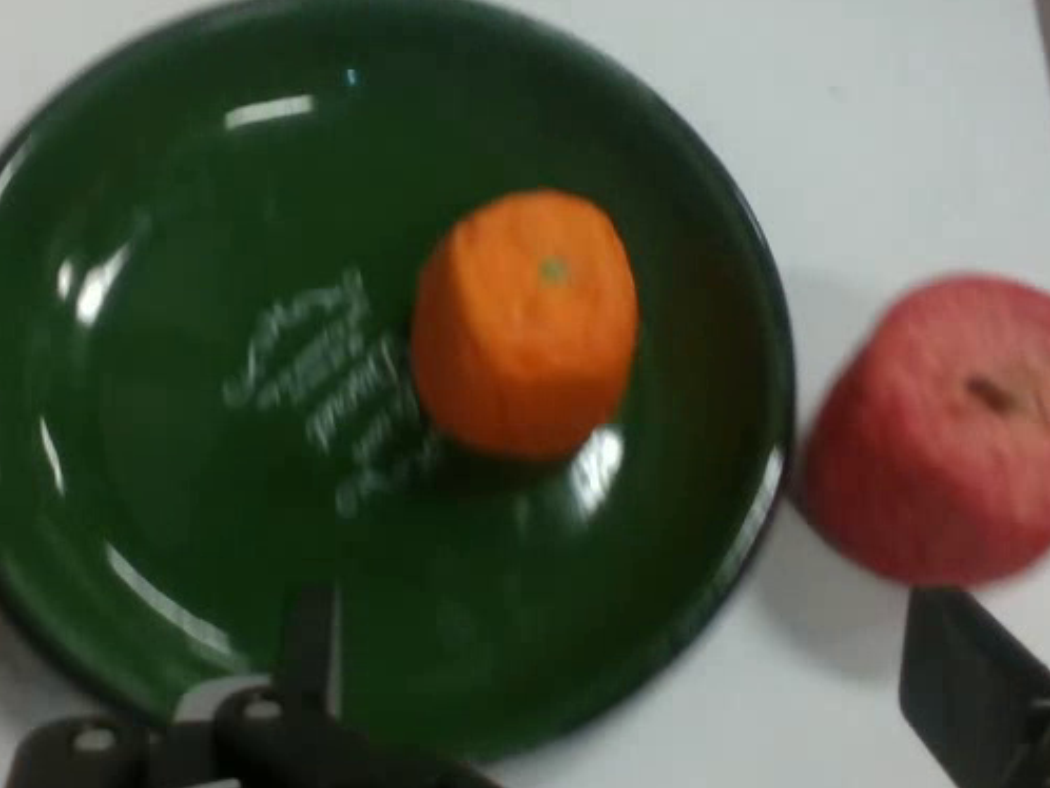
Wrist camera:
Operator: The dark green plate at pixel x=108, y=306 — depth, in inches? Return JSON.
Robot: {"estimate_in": 13.8}
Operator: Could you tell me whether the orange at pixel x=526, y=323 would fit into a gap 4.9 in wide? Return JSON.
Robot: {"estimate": true}
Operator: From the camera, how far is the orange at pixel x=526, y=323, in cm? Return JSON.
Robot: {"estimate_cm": 31.3}
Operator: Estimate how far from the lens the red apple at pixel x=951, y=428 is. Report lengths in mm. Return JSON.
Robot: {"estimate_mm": 299}
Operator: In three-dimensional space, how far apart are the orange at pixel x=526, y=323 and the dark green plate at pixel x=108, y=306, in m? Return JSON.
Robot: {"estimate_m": 0.117}
